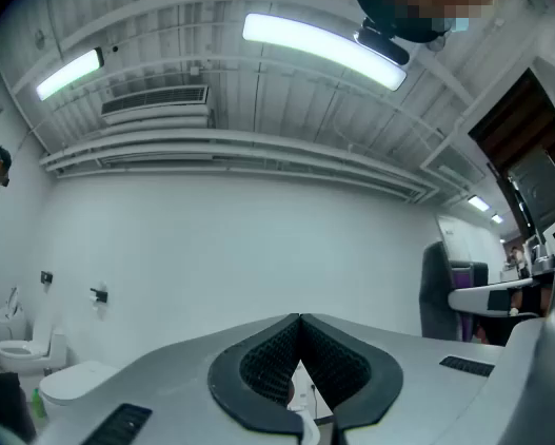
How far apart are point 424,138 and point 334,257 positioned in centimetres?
199.6

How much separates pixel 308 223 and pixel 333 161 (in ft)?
2.420

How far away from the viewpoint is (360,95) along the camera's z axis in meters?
1.228

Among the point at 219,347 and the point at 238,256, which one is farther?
the point at 238,256

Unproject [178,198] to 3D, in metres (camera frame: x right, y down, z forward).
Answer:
(-1.033, -0.258, 1.548)

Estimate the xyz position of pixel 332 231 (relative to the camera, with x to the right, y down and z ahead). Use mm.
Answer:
(587, 92, 1640)

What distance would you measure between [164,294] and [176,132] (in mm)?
1429

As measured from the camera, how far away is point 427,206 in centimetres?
226.0

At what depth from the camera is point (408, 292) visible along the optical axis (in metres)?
1.401

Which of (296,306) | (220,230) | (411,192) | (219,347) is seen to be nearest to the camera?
(219,347)

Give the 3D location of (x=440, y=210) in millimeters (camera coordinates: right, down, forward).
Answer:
(3281, -326, 2285)

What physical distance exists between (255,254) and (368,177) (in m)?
1.784

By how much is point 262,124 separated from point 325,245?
1.464 meters

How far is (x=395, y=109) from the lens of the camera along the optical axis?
49.45 inches

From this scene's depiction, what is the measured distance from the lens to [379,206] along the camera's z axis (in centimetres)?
197.3

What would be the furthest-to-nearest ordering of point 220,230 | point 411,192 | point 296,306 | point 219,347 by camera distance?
1. point 411,192
2. point 220,230
3. point 296,306
4. point 219,347

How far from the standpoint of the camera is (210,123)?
1.408 meters

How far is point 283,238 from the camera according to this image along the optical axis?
59.61 inches

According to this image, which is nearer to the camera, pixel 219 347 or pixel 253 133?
pixel 219 347

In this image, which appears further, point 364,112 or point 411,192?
point 411,192

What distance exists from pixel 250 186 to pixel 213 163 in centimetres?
48.8

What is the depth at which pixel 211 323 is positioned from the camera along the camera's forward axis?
41.79 inches

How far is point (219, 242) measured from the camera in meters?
1.404
